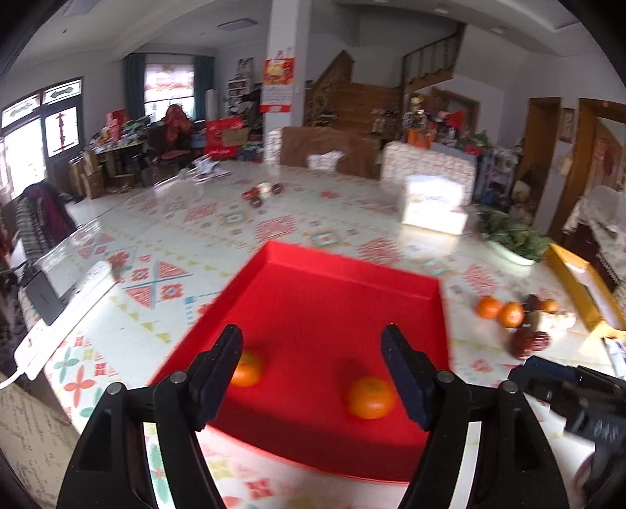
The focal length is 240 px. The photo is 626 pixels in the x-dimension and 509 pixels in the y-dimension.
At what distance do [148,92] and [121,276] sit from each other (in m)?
6.072

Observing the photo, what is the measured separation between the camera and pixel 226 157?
2.450 metres

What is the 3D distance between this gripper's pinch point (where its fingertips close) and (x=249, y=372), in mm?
84

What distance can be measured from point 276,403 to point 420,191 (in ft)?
1.505

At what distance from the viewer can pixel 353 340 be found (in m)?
0.232

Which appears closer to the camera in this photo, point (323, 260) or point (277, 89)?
point (323, 260)

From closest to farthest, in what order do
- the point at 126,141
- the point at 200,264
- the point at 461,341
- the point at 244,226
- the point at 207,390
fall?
the point at 207,390 → the point at 461,341 → the point at 200,264 → the point at 244,226 → the point at 126,141

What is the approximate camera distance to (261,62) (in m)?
4.487

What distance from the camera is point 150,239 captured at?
36.7cm

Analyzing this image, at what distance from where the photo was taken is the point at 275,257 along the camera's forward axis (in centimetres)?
32.4

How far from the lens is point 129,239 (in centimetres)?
36.4

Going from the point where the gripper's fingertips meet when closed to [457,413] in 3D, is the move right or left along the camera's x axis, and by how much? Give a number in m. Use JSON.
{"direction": "right", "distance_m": 0.043}

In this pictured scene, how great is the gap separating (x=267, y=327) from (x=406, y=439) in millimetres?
173

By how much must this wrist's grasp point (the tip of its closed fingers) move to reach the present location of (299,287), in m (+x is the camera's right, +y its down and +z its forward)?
(-0.016, -0.006, 0.161)

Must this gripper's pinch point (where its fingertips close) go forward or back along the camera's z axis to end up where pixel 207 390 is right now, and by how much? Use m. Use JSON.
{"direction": "back", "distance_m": 0.064}

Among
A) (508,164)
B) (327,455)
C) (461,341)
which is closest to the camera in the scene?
(327,455)

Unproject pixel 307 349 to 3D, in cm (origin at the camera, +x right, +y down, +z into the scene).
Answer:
(-0.5, 8.2, 22.1)

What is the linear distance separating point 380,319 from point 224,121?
2.868 m

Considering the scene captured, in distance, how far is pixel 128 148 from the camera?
99.58 inches

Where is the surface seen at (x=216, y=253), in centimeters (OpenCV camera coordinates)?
(-14.5, -1.5, 34.3)

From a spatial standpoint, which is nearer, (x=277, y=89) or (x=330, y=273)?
(x=330, y=273)

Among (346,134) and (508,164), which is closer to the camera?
(346,134)

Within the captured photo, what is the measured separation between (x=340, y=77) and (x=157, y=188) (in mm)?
4535

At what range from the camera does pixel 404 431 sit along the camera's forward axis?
153 mm

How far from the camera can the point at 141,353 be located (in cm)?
19.2

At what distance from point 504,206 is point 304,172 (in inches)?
142.81

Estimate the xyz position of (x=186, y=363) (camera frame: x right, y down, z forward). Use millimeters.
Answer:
(-114, 90, 183)
